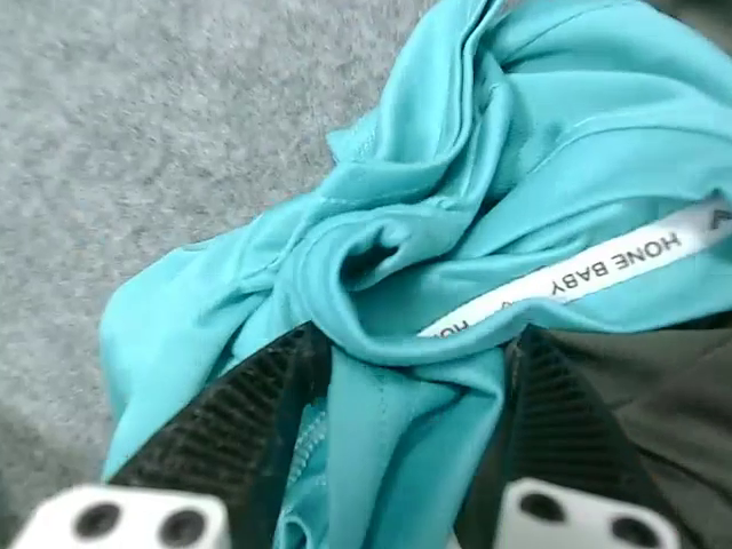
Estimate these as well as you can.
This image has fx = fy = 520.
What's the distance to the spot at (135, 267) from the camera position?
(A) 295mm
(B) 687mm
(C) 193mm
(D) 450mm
C
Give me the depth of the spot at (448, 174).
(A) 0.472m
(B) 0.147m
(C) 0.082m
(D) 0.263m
B
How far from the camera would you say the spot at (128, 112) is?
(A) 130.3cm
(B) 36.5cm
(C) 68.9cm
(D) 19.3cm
D
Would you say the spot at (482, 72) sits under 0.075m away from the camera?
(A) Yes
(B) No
B
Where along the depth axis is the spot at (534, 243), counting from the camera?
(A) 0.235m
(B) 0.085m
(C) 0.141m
C
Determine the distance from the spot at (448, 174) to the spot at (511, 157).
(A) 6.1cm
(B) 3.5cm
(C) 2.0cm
C
